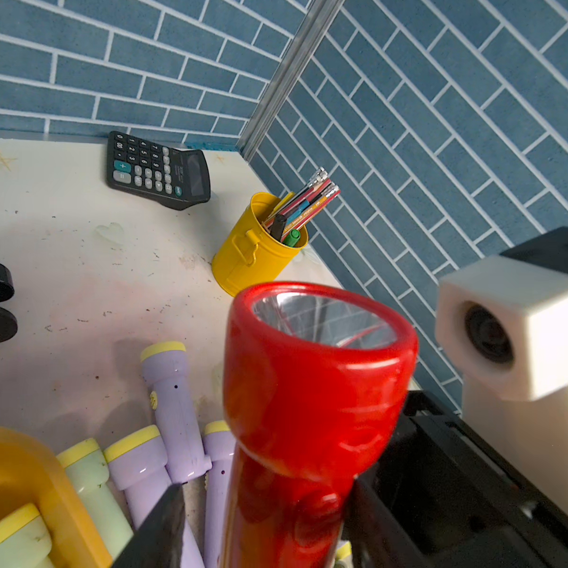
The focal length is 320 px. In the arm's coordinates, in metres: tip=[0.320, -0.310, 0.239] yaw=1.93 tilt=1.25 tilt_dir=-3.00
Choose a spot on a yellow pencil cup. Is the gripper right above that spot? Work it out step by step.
Yellow pencil cup: at (252, 257)
Spot straight below the gripper: (266, 484)
Gap right in the image ~ 0.077 m (measured parallel to the ground, though from here the point appears left of the landing spot)
Gap up in the image ~ 0.286 m
Image right, in the arm's axes = (cos(yaw), sin(yaw)) = (cos(1.93), sin(1.93)) = (-0.352, 0.936)
Image up, in the arm's axes = (-sin(yaw), cos(yaw)) = (-0.936, -0.352)
Move = gap right * image right + gap up * image up = 0.077 * (-0.352, 0.936) + 0.286 * (-0.936, -0.352) = (-0.295, -0.029) m
New position = tip + move = (0.320, -0.310) + (-0.295, -0.029) = (0.025, -0.339) m
Length of the move = sqrt((-0.295)**2 + (-0.029)**2) = 0.296 m
Lined up (within 0.02 m)? 0.296 >= 0.02, so no
